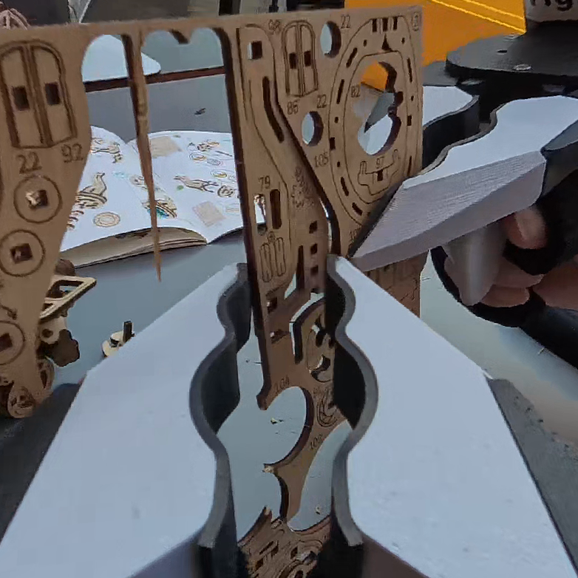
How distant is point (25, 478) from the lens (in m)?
0.078

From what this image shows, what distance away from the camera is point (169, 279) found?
1.094 feet

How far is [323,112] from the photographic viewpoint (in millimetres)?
142

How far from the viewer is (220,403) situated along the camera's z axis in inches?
4.06

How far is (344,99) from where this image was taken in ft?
0.482

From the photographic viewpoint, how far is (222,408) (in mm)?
105

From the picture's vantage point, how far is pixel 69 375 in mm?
265

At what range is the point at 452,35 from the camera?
578mm
